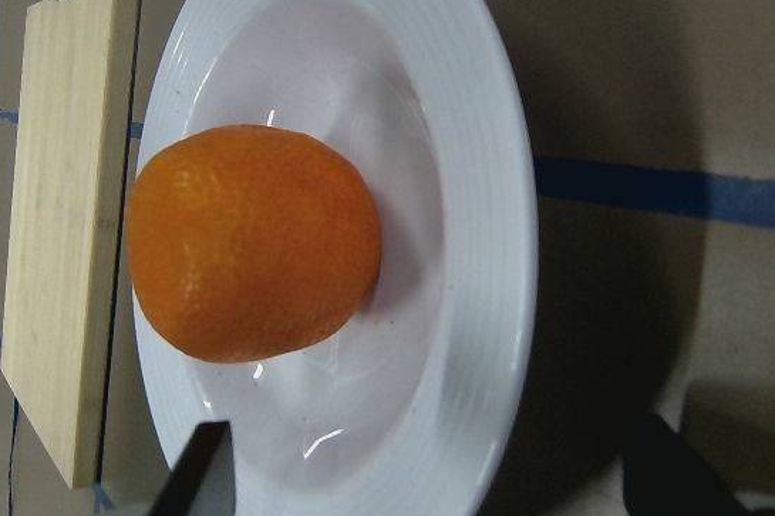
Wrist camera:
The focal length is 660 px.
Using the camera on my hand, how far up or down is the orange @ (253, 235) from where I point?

1.8 inches up.

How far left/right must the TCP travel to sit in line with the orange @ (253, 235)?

1.7 inches to the left.

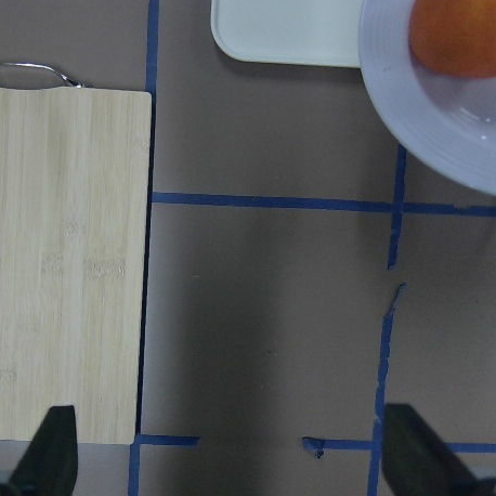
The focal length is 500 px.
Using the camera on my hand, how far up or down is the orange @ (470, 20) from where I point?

6.9 inches up.

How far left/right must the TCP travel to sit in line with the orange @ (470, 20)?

6.5 inches to the right.

